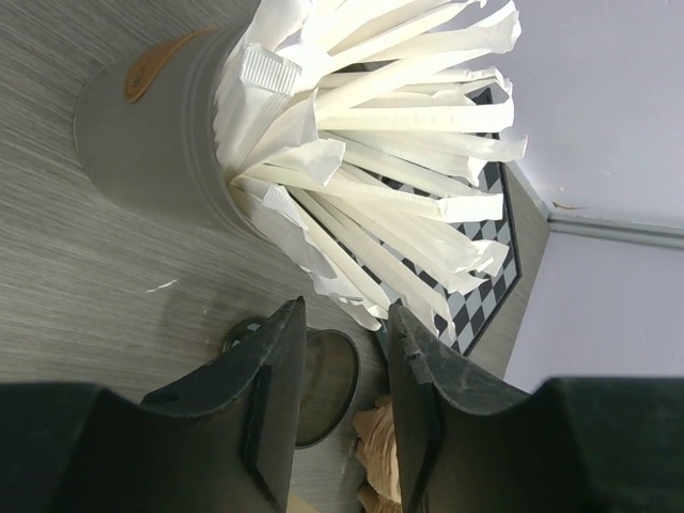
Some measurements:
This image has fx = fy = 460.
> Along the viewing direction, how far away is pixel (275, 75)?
119 millimetres
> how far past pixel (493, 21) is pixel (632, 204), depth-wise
561 millimetres
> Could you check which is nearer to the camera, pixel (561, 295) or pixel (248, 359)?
Pixel (248, 359)
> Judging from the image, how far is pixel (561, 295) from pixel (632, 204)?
205 millimetres
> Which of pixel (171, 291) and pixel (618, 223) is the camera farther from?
Pixel (618, 223)
